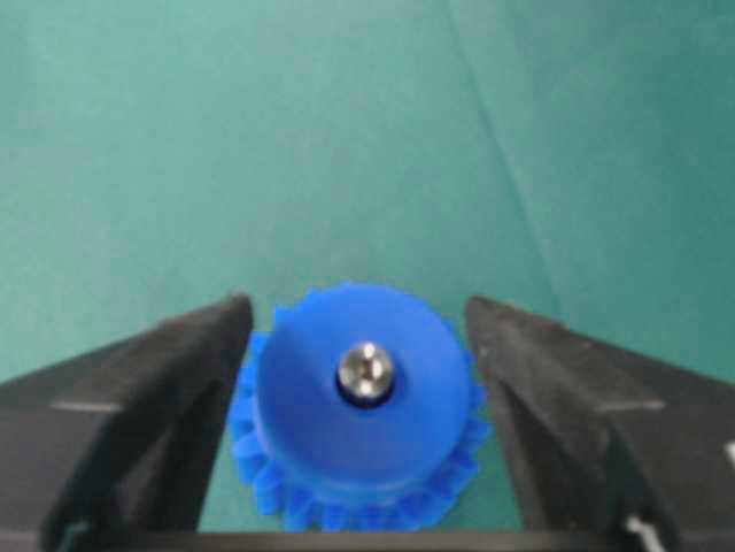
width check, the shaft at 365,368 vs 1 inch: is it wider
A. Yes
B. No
B
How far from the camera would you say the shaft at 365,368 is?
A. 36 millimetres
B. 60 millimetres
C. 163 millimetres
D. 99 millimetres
C
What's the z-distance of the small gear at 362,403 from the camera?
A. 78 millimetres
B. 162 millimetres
B
